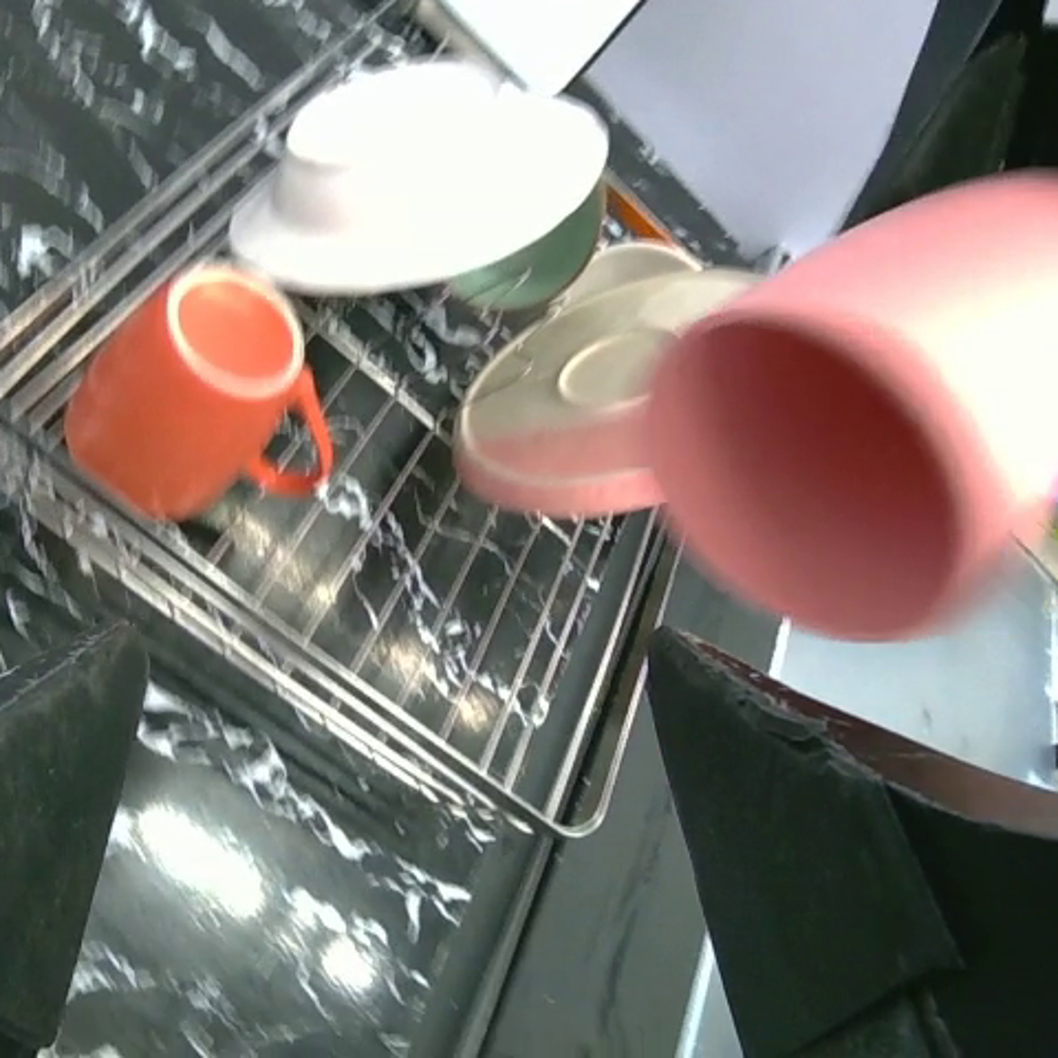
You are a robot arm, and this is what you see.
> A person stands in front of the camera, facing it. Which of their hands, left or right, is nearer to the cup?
Right
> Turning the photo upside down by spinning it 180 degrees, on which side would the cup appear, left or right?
Right
